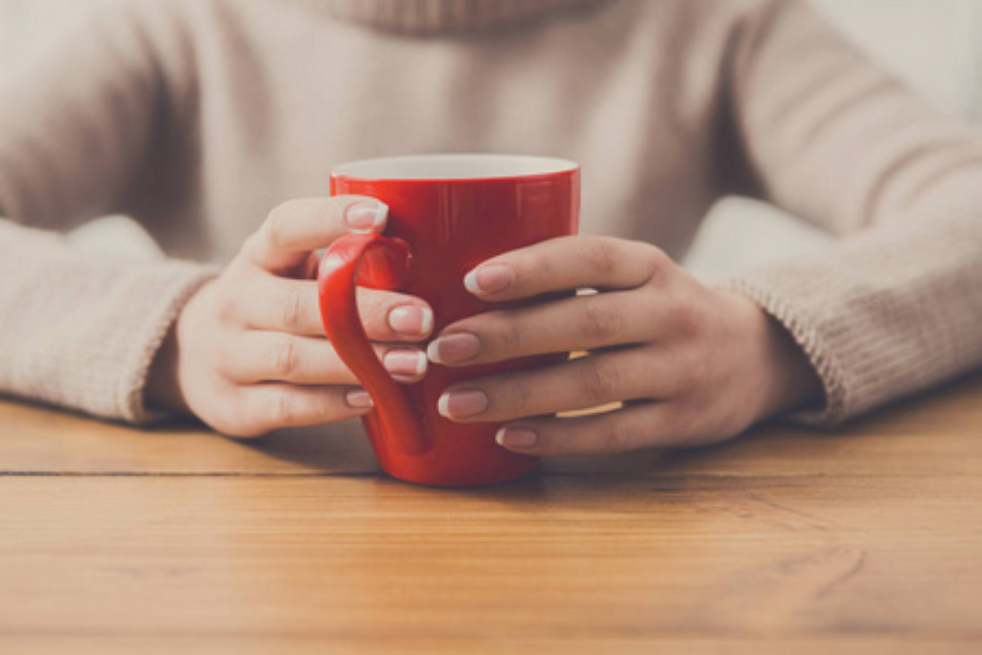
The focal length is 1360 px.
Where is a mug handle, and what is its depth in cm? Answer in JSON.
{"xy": [350, 328], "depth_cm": 44.9}
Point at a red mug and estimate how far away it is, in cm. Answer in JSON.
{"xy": [433, 274], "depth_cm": 47.4}
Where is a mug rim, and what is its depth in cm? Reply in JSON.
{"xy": [454, 167], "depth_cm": 54.4}
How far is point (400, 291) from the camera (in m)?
0.479
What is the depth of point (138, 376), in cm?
56.8
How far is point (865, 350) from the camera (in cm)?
57.4
